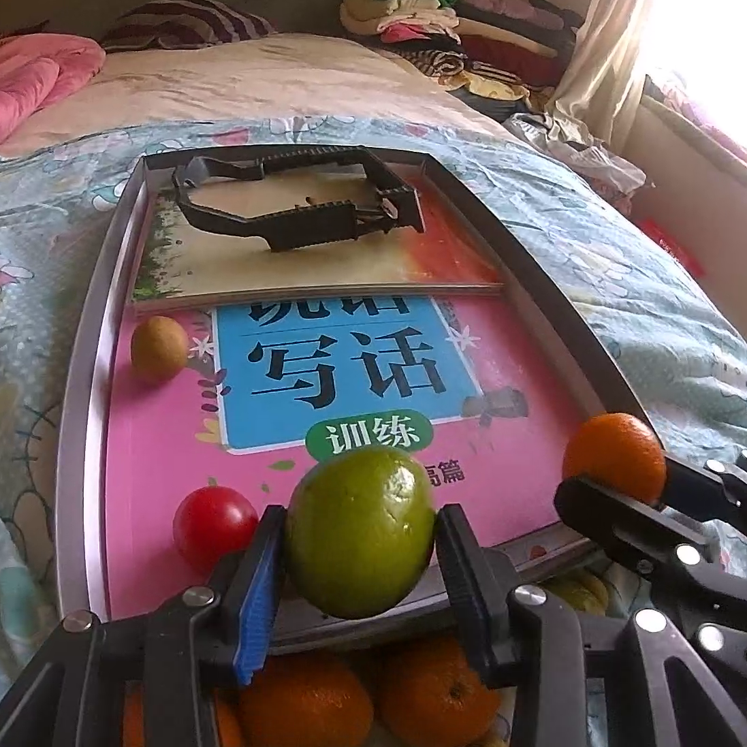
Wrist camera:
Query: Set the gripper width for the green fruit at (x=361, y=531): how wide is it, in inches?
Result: 1.5 in.
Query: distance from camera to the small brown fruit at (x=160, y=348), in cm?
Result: 14.8 cm.
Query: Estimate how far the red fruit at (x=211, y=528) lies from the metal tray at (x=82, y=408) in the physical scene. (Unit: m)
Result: 0.072 m.
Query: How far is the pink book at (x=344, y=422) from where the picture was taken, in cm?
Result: 16.6 cm.
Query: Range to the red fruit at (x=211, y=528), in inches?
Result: 4.2 in.
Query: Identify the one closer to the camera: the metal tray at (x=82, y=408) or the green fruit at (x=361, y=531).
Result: The green fruit.
